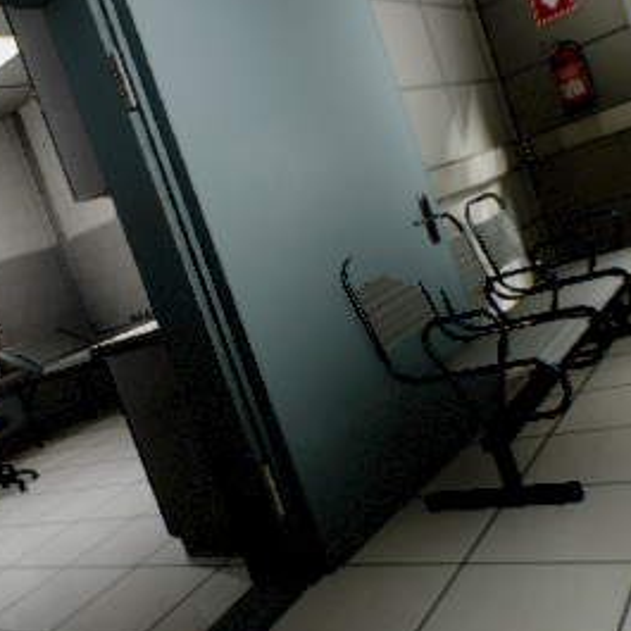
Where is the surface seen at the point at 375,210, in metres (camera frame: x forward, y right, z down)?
(3.10, 0.22, -0.42)

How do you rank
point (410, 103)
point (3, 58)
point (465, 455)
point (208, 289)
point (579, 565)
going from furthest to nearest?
point (3, 58)
point (410, 103)
point (465, 455)
point (208, 289)
point (579, 565)

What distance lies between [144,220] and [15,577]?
215 cm

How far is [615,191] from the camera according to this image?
5223mm

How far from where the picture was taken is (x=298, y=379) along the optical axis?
2548 millimetres

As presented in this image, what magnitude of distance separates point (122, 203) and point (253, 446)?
0.90 m

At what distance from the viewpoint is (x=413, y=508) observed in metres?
2.90

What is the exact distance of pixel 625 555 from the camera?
215 cm

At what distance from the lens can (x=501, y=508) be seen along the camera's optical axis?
2.67 meters

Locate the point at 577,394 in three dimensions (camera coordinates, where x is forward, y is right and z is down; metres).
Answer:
(3.60, 1.16, 0.36)

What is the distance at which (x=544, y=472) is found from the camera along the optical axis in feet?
9.37

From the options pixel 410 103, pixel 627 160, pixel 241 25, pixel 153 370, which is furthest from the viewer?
pixel 627 160

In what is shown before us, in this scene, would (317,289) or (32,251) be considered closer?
(317,289)

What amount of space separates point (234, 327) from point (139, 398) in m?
0.77

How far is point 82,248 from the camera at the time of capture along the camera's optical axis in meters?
7.83

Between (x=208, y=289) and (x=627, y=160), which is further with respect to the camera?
(x=627, y=160)

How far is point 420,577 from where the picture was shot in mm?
2368

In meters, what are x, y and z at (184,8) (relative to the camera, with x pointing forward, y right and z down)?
(2.47, -0.44, -1.00)

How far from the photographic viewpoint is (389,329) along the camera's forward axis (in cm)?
293

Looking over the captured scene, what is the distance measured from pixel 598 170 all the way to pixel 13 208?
5.65 m

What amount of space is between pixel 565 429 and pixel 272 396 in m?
1.39

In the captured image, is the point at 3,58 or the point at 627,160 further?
the point at 3,58

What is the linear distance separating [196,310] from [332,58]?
4.25 feet
